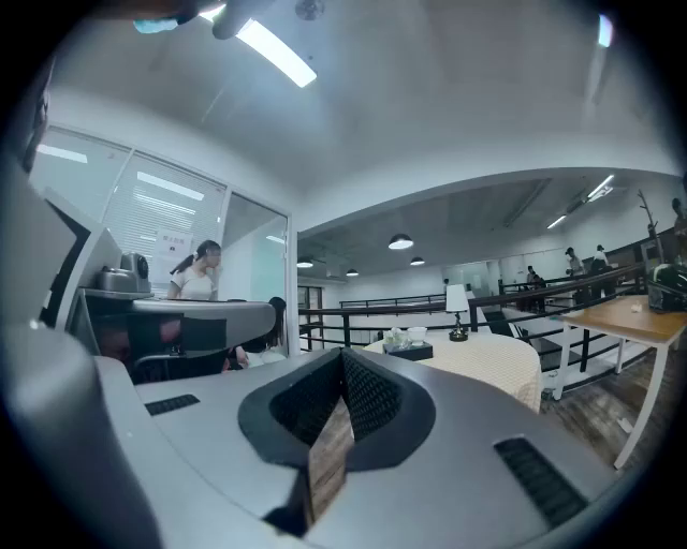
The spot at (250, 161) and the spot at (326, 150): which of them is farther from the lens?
spot at (326, 150)
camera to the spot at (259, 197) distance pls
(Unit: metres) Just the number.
1.79
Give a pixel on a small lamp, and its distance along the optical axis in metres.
(458, 305), 0.91 metres
